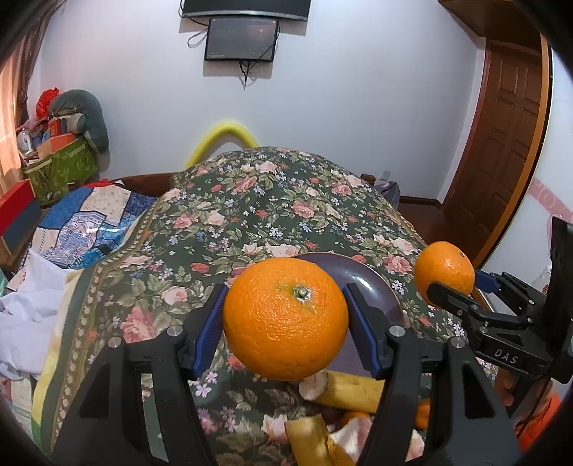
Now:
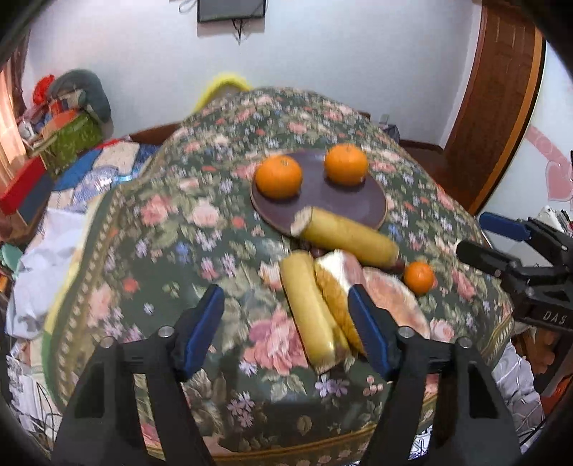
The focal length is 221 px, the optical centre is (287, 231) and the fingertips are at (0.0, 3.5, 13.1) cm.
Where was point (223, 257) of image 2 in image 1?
[221, 411]
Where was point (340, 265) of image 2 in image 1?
[354, 437]
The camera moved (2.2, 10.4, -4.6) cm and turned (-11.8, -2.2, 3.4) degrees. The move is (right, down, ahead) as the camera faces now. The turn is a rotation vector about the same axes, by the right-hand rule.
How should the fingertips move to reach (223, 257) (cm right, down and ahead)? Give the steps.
In image 1: (221, 411)
Lens distortion: too large to triangulate
Depth ≈ 22.7 cm
Right of the camera ≈ -6.8 cm
Down from the camera ≈ 2.8 cm
From the fingertips = (right, down, depth) - fingertips = (-6.8, 2.8, 22.7) - (0.0, 3.5, 13.1) = (-6.8, -0.7, 9.6) cm
Between the fingers? no
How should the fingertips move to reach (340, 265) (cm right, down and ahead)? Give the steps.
In image 1: (354, 437)
Lens distortion: too large to triangulate
Depth ≈ 17.9 cm
Right of the camera ≈ 4.4 cm
Down from the camera ≈ 2.9 cm
From the fingertips = (right, down, depth) - fingertips = (4.4, 2.9, 17.9) - (0.0, 3.5, 13.1) = (4.4, -0.6, 4.8) cm
Between the fingers? no
